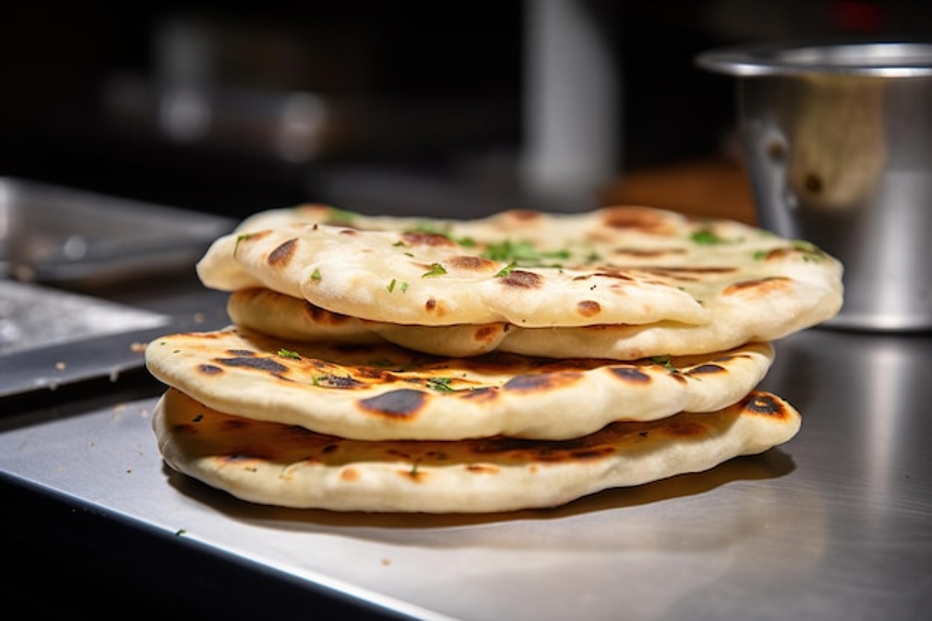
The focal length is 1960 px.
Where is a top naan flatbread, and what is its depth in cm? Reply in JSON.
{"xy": [533, 268], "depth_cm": 67.4}
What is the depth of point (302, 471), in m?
0.59
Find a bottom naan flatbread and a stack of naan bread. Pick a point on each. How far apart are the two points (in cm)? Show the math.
Bottom naan flatbread: at (451, 465), depth ~ 58.8 cm
Stack of naan bread: at (480, 355), depth ~ 65.2 cm
Gap across the image ~ 3.3 cm
Depth gap = 65.2 - 58.8 = 6.4 cm
Distance = sqrt(gap across the image**2 + depth gap**2) = sqrt(3.3**2 + 6.4**2) = 7.2 cm
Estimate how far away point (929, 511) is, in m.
0.60
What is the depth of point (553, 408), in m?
0.58
